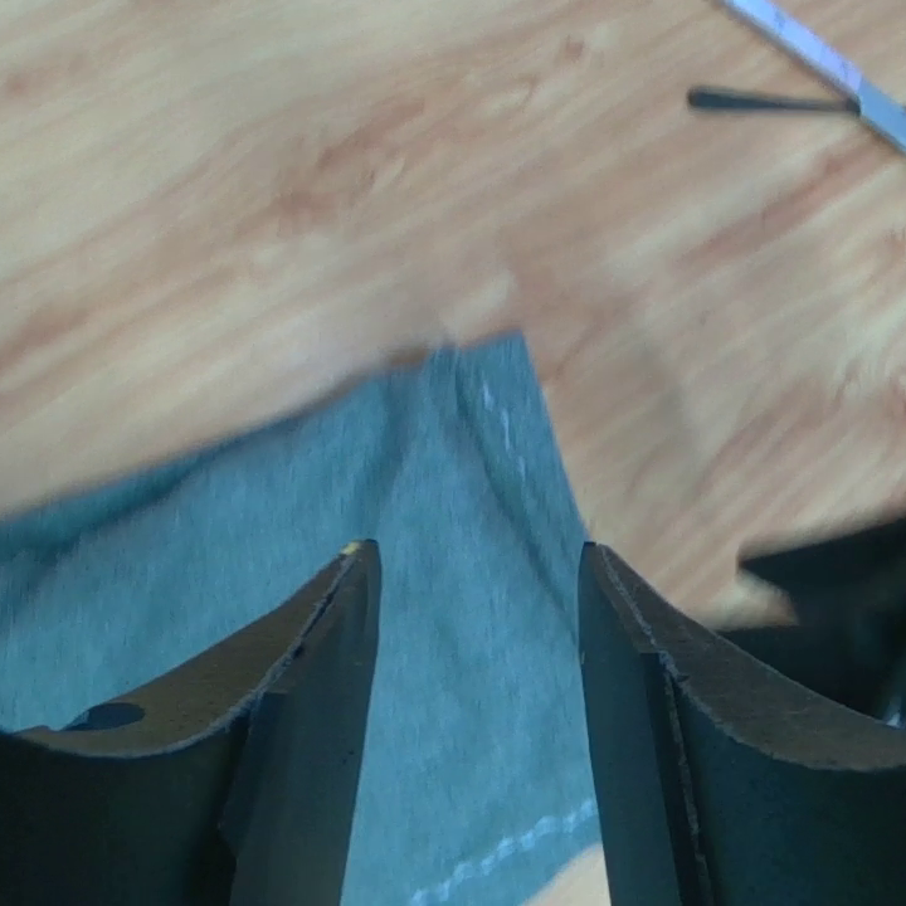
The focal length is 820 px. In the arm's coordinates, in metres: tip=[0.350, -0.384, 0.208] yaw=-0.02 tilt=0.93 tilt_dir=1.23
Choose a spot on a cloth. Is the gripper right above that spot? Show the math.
Cloth: at (72, 599)
Where the gripper would land: (293, 500)
Offset right in the image ~ -0.080 m
Offset up in the image ~ -0.036 m
Image right, in the arm's axes = (cos(yaw), sin(yaw)) = (cos(-0.02), sin(-0.02)) = (1.000, -0.020)
Image up, in the arm's axes = (-sin(yaw), cos(yaw)) = (0.020, 1.000)
Move = offset right * image right + offset up * image up = -0.080 * (1.000, -0.020) + (-0.036) * (0.020, 1.000) = (-0.081, -0.034) m
Goal = tip + move = (0.350, -0.384) + (-0.081, -0.034) = (0.269, -0.418) m
Length of the move = sqrt((-0.081)**2 + (-0.034)**2) = 0.088 m
Lined up (within 0.02 m)? 0.088 >= 0.02, so no
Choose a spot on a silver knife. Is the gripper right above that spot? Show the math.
Silver knife: at (889, 117)
Where the gripper would land: (293, 500)
Offset right in the image ~ 0.310 m
Offset up in the image ~ 0.204 m
Image right, in the arm's axes = (cos(yaw), sin(yaw)) = (cos(-0.02), sin(-0.02)) = (1.000, -0.020)
Image up, in the arm's axes = (-sin(yaw), cos(yaw)) = (0.020, 1.000)
Move = offset right * image right + offset up * image up = 0.310 * (1.000, -0.020) + 0.204 * (0.020, 1.000) = (0.314, 0.198) m
Goal = tip + move = (0.350, -0.384) + (0.314, 0.198) = (0.664, -0.186) m
Length of the move = sqrt(0.314**2 + 0.198**2) = 0.371 m
Lined up (within 0.02 m)? 0.371 >= 0.02, so no
